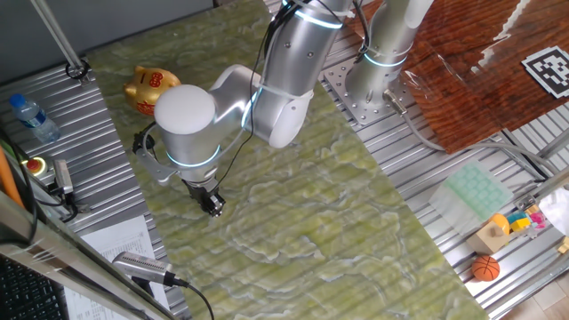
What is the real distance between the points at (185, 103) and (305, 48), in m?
0.20
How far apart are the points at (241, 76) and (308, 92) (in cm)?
12.5
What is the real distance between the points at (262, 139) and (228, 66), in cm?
14.3
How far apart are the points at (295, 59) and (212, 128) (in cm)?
17.8
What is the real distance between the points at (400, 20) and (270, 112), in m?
0.46
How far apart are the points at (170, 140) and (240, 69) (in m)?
0.18
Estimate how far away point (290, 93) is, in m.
0.67
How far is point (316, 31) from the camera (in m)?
0.61
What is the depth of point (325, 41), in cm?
62.7
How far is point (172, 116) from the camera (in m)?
0.61
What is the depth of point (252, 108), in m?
0.70
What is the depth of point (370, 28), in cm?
103.3
